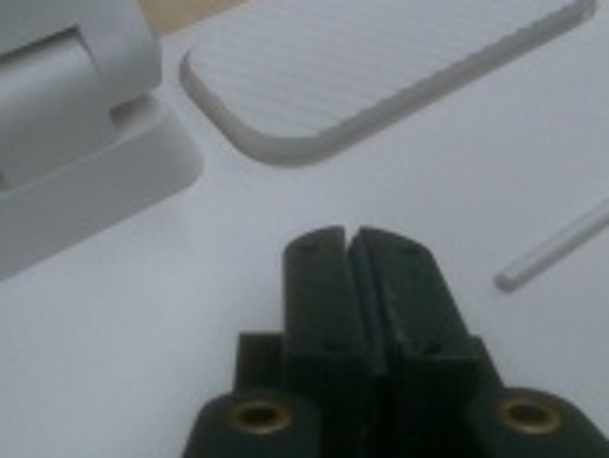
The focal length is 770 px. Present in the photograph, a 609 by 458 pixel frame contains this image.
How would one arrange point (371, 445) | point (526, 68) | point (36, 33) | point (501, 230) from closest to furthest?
point (371, 445)
point (36, 33)
point (501, 230)
point (526, 68)

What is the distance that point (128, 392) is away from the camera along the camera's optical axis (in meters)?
0.107

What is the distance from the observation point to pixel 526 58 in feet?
0.499

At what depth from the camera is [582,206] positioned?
13.0 centimetres

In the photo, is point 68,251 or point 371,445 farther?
point 68,251

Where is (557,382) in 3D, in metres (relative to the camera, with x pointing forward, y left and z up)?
(0.111, -0.036, -0.022)

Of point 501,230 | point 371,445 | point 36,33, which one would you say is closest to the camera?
point 371,445

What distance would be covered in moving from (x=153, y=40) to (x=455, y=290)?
0.059 meters

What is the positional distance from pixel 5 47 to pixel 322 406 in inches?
2.58

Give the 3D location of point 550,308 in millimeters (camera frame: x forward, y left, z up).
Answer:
(118, -38, -12)

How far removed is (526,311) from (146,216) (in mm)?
62

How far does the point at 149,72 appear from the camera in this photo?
0.113m

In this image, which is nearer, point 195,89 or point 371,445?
point 371,445

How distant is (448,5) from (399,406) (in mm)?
105

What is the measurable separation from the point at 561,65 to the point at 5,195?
10.6 centimetres

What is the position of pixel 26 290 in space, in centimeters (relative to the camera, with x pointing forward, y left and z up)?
(11.6, 4.3, -0.9)

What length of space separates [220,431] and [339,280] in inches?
1.04

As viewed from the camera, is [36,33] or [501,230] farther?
[501,230]

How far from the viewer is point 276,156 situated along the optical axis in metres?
0.132

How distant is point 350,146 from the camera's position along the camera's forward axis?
0.445ft

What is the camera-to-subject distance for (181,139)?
12.7cm

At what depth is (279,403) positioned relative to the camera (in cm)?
6.9

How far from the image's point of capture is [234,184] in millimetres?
130
